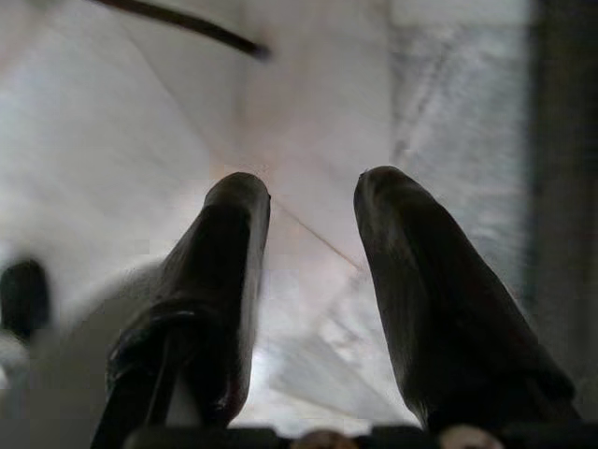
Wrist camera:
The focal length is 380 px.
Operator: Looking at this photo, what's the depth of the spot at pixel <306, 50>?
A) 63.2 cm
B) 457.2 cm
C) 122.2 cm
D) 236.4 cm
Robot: A) 63.2 cm
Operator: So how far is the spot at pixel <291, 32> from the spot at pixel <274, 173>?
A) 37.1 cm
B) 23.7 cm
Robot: B) 23.7 cm
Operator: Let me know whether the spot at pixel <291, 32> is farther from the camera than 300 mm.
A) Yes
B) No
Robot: A) Yes
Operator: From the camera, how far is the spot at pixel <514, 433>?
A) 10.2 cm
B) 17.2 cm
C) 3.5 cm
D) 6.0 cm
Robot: D) 6.0 cm
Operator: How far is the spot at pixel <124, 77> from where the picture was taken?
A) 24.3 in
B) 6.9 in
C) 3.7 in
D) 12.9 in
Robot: A) 24.3 in
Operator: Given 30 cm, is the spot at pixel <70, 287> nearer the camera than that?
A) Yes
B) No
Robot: B) No
